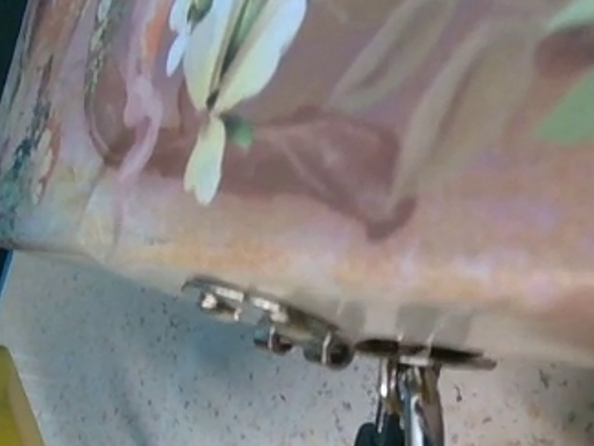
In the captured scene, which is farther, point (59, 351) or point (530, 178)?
point (59, 351)

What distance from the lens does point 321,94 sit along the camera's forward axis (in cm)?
6.4

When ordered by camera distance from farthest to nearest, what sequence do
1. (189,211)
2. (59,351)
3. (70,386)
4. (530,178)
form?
(59,351)
(70,386)
(189,211)
(530,178)

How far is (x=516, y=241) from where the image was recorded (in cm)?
4.5

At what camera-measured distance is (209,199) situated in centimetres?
7.2

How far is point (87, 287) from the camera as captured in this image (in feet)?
1.313

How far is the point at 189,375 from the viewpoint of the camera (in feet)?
0.860

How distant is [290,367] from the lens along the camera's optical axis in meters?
0.206

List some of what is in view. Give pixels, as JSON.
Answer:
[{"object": "hasp", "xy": [345, 351]}]

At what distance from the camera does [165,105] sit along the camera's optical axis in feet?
0.282

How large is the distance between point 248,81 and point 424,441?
4.4 cm

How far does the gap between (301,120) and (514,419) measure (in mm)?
93

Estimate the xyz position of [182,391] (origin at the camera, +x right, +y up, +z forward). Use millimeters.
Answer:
(-41, -62, 263)

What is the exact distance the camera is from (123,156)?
0.093 meters

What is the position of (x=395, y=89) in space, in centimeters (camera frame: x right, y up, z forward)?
(0.8, 1.0, 5.7)

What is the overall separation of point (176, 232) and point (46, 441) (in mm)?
356

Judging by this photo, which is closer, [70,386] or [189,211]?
[189,211]
